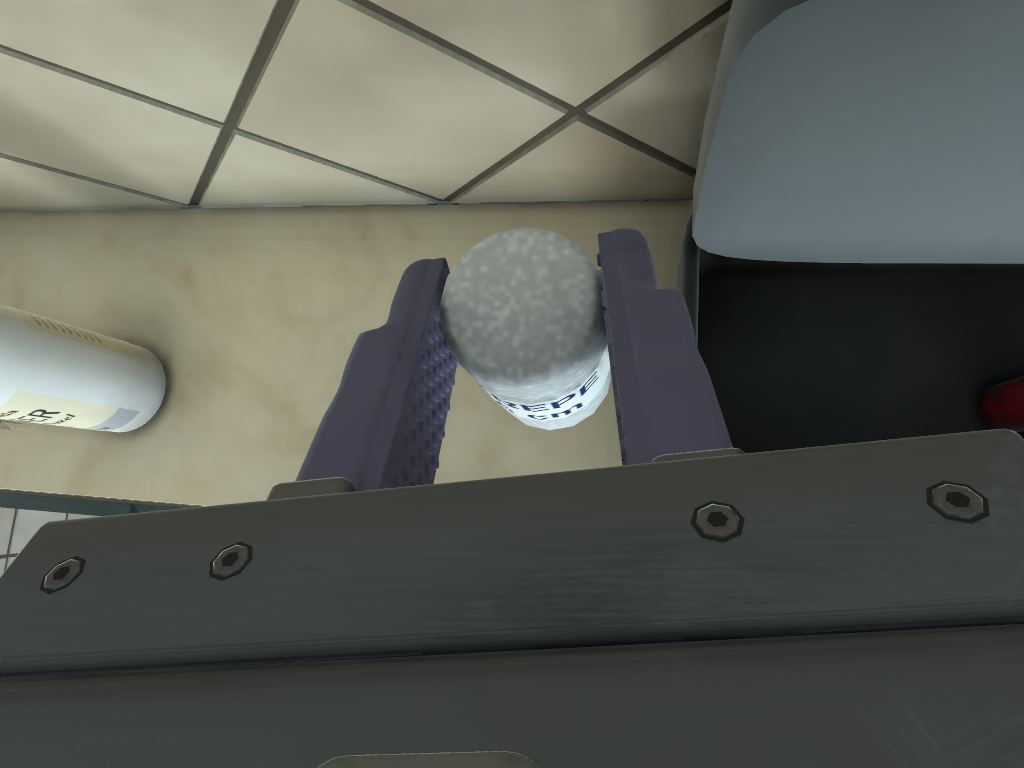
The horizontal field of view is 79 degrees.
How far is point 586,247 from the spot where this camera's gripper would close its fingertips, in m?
0.16

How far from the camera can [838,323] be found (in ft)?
0.88

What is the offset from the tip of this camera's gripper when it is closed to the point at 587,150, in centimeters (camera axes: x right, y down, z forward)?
(2.7, -7.1, 10.6)

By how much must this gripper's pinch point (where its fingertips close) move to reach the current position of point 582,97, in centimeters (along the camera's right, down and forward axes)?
(2.1, -7.7, 7.2)

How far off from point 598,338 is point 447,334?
0.104 feet

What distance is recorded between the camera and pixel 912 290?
264mm

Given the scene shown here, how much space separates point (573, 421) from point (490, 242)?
6.3 cm

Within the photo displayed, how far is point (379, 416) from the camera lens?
103 mm

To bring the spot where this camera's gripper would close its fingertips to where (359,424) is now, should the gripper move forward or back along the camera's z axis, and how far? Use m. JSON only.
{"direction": "back", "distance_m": 0.050}

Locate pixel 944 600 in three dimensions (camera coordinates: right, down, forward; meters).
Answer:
(0.034, 0.017, 0.049)

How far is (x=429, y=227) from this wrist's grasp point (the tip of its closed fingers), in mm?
179

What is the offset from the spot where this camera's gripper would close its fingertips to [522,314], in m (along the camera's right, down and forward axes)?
(-0.002, 0.010, -0.021)

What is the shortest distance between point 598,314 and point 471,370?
29mm

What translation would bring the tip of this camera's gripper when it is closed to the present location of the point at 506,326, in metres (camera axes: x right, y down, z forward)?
(-0.005, 0.013, -0.021)

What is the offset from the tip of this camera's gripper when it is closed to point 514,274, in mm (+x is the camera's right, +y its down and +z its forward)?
(-3, 2, -19)

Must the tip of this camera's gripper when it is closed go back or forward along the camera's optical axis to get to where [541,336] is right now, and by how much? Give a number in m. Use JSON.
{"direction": "back", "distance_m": 0.023}

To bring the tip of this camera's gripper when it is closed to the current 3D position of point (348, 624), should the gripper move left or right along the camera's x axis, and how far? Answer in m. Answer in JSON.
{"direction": "left", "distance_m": 0.019}

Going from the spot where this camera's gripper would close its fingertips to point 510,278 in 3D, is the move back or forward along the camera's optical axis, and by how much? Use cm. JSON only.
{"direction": "back", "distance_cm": 1.9}

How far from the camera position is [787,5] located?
0.330ft

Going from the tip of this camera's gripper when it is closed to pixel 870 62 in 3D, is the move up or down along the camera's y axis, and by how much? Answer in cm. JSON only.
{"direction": "up", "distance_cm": 3.2}
